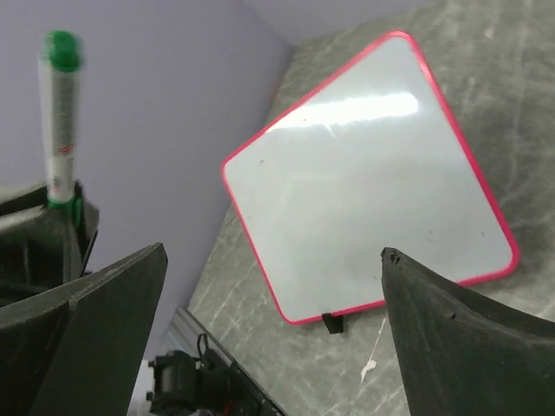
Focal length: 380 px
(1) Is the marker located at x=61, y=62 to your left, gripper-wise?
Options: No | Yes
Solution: Yes
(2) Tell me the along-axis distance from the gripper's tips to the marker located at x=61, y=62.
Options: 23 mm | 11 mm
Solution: 23 mm
